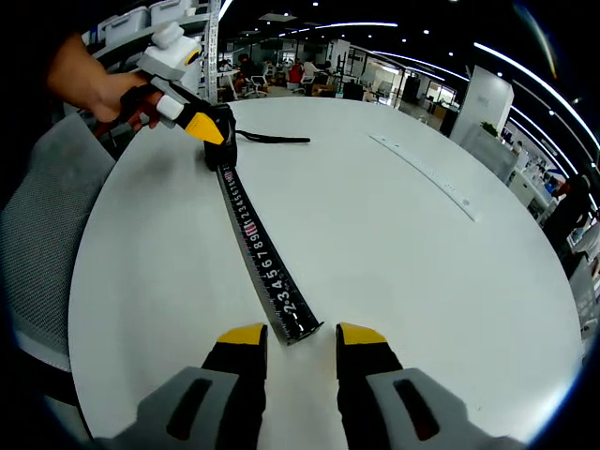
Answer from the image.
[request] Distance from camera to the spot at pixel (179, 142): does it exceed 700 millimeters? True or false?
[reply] false
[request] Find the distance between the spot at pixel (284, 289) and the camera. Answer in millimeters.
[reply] approximately 134 millimeters
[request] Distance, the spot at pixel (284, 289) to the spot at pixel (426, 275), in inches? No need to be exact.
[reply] approximately 6 inches
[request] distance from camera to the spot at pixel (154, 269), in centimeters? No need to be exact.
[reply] approximately 14 centimeters
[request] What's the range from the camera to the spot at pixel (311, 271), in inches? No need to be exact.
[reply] approximately 6 inches
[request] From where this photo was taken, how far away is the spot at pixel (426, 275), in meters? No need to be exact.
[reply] approximately 0.17 meters
